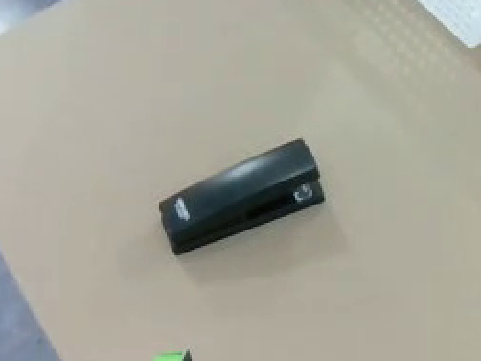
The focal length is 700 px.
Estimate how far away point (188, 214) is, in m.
0.469
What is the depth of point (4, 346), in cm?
130.3
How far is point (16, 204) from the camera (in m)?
0.499
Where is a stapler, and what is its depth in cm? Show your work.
Position in the image: (244, 196)
Edges: (164, 225), (316, 168)
Size in the image = sqrt((316 - 164)**2 + (225 - 168)**2) = 162 px
Real size ~ 11.4 cm
Depth = focal length * real size / size in the image = 700 * 11.4 / 162 = 49.3 cm
